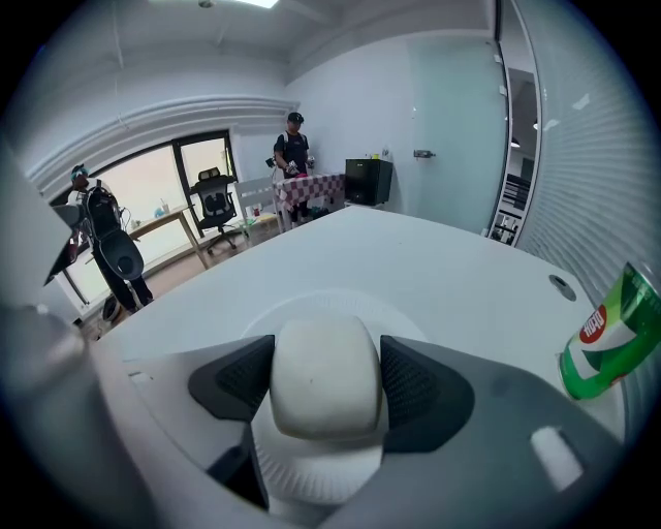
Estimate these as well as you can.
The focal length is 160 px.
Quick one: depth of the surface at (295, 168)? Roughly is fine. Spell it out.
Seventy-one inches
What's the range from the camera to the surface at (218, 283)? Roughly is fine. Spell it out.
Seven inches
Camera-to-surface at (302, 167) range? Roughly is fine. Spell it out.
Eighty inches
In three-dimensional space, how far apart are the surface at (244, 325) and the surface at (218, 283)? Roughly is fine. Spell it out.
Four inches
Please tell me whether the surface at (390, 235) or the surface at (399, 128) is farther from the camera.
The surface at (399, 128)
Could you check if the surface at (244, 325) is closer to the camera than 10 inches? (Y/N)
Y
